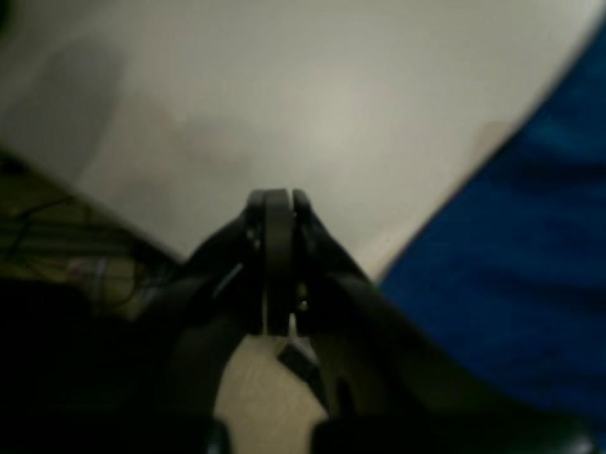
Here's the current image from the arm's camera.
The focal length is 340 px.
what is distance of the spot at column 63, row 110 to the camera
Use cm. 22.6 cm.
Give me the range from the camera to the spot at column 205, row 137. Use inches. Close to 8.4 in.
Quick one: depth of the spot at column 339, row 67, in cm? Maybe 20.3 cm.
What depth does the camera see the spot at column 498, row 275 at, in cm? Roughly 17.8 cm.
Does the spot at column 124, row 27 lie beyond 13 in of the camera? No
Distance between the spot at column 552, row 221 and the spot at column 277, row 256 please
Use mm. The distance is about 152 mm.
